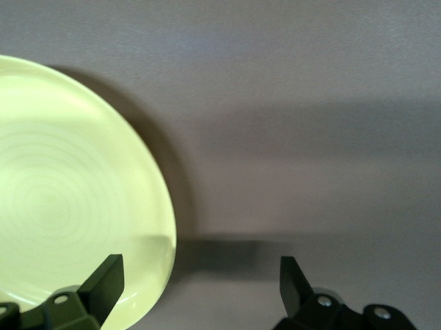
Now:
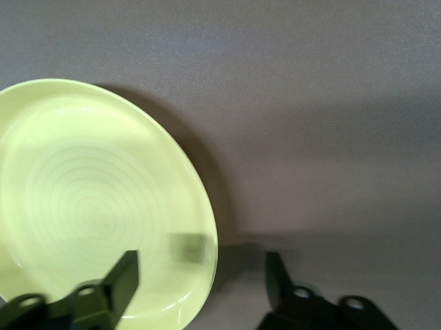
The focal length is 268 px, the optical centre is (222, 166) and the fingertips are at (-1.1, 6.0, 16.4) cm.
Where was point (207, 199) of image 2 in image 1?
[166, 190]
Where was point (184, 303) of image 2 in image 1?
[138, 298]
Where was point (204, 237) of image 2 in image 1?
[163, 230]
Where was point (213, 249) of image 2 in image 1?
[171, 242]
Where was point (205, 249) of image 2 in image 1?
[163, 241]
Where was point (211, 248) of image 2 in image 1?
[170, 240]
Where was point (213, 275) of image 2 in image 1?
[170, 268]
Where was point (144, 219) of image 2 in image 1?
[100, 209]
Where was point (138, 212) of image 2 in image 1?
[95, 202]
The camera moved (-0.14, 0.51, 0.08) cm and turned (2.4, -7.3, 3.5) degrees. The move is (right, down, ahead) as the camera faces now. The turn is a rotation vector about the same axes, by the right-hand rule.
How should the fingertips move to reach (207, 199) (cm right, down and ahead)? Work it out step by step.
Same point in image 1: (166, 190)
Lens distortion: small
Corrected for the turn = (166, 190) rotated by (-2.4, 7.3, -3.5) degrees = (203, 203)
Shift in x = 203 − 207 = -4 px, too small to triangulate
Depth by eye ≈ 14.9 cm
Right of the camera = (x − centre x) × depth ÷ focal length = (207 − 222) × 14.9 ÷ 268 = -0.8 cm
Down from the camera = (y − centre y) × depth ÷ focal length = (199 − 166) × 14.9 ÷ 268 = 1.8 cm
Offset = (right, down, depth) − fingertips = (-0.8, 1.8, 14.9) − (-1.1, 6.0, 16.4) = (0.3, -4.2, -1.5) cm
Would closing now pinch that exact spot? no
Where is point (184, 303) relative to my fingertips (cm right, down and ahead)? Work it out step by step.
Same point in image 1: (138, 298)
Lens distortion: small
Corrected for the turn = (138, 298) rotated by (-2.4, 7.3, -3.5) degrees = (181, 312)
Shift in y = 312 − 303 = 9 px, too small to triangulate
Depth by eye ≈ 17.5 cm
Right of the camera ≈ -2.5 cm
Down from the camera ≈ 9.1 cm
Offset = (right, down, depth) − fingertips = (-2.5, 9.1, 17.5) − (-1.1, 6.0, 16.4) = (-1.4, 3.1, 1.1) cm
Would closing now pinch that exact spot? no
